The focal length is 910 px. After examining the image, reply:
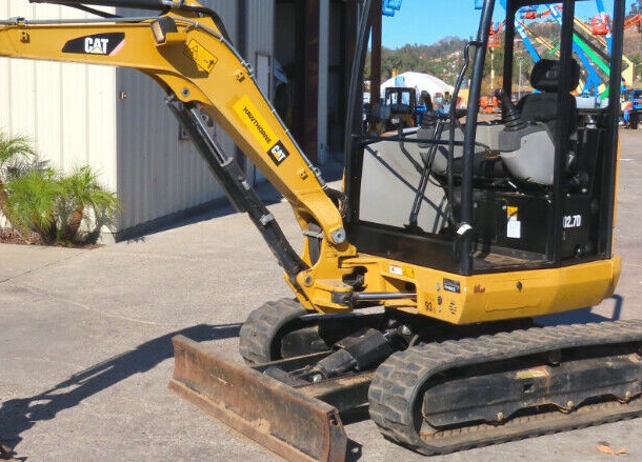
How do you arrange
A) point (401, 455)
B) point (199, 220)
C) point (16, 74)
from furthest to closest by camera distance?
point (199, 220) → point (16, 74) → point (401, 455)

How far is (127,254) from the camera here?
10.8 meters

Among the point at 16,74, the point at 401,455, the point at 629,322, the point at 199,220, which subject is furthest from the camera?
the point at 199,220

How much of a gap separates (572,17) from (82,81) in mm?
7192

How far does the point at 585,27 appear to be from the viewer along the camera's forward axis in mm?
6247

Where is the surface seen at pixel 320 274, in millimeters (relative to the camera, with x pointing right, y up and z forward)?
(-6, -274, 5841)

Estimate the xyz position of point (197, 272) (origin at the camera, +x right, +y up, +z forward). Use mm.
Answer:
(-1363, -452, 9971)

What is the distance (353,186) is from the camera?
609 cm

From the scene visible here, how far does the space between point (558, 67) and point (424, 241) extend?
133 cm

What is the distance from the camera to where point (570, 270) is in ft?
19.1

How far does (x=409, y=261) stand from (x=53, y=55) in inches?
96.8

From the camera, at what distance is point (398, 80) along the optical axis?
71.2 ft

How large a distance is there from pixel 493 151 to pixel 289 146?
4.19 feet

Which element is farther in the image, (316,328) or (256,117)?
(316,328)

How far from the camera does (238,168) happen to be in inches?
220

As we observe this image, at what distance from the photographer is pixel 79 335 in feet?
24.4

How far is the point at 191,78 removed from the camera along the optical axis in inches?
204

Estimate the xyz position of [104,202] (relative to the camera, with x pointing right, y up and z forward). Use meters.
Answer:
(-2.63, 0.34, 10.92)

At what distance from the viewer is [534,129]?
5.71 metres

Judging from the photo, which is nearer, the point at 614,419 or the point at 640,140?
the point at 614,419

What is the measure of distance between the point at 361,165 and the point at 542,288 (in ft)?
4.53

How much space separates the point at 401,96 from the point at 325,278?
2031mm

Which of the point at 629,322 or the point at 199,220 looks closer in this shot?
the point at 629,322
